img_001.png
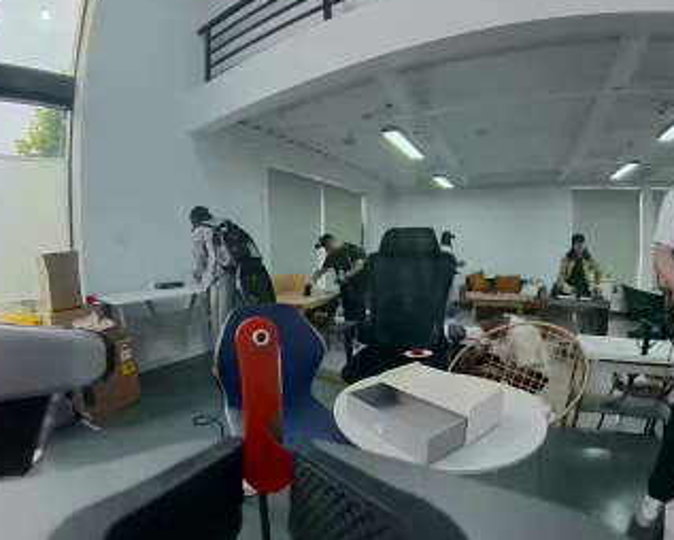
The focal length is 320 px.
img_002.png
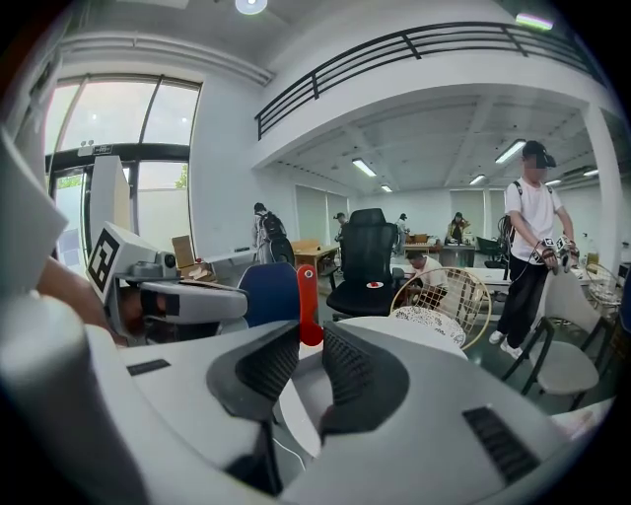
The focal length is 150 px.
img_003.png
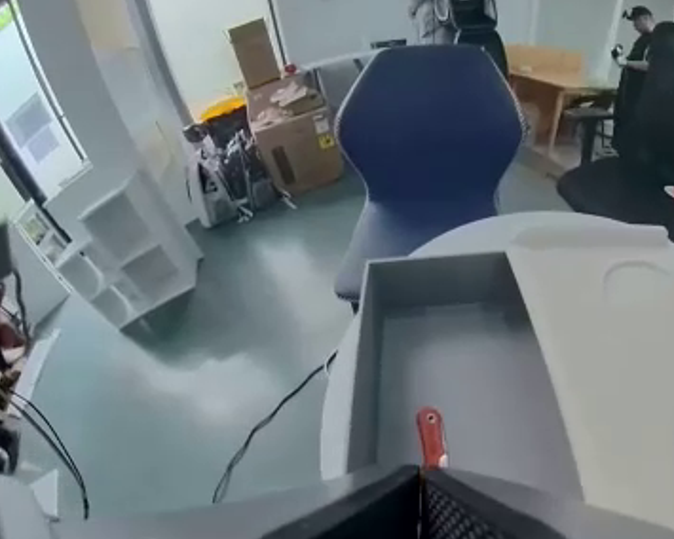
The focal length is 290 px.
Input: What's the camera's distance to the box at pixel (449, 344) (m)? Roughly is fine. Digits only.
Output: 0.2
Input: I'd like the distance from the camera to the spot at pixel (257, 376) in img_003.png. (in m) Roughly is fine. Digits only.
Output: 1.1
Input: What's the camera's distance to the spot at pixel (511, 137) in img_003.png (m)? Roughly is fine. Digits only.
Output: 0.6
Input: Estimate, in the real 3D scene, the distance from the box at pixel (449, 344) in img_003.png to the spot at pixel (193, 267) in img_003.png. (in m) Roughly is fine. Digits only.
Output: 1.9
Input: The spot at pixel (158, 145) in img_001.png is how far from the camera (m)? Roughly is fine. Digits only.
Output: 2.8
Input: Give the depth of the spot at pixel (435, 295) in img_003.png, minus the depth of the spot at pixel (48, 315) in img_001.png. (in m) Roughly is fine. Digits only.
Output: -1.5
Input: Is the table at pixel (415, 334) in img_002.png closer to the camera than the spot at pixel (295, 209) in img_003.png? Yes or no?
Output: Yes
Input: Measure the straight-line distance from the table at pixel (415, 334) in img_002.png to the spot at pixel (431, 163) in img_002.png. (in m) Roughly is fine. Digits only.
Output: 4.5
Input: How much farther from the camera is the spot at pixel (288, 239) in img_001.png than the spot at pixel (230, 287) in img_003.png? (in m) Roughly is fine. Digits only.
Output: 3.1
